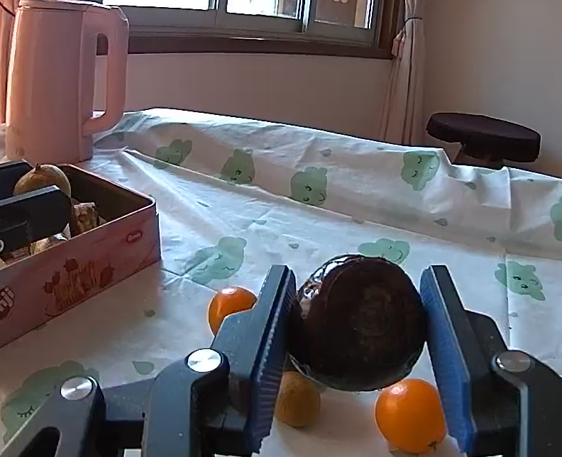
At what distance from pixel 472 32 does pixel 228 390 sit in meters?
2.659

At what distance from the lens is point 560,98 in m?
1.961

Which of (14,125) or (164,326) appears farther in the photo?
(14,125)

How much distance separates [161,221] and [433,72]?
96.55 inches

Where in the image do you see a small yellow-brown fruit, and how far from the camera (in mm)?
[297, 398], 205 mm

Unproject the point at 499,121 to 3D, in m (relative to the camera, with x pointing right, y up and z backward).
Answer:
(1.196, 0.569, -2.122)

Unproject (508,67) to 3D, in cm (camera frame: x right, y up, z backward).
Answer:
(128.6, 90.0, -211.5)

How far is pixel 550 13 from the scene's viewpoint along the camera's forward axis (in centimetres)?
184.6

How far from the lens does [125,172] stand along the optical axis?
0.513m

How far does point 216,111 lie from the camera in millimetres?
1590

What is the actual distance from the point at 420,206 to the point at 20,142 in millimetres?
507

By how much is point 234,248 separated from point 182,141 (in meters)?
0.234

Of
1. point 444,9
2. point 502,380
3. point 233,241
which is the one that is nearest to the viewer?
point 502,380

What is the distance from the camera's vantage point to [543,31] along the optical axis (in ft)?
6.263

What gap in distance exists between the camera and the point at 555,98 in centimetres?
198.3

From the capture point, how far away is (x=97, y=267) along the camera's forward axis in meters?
0.293

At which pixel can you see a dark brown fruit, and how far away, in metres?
[362, 321], 0.104 metres

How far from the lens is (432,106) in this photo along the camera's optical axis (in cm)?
248.2

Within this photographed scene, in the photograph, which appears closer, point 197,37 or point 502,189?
point 502,189
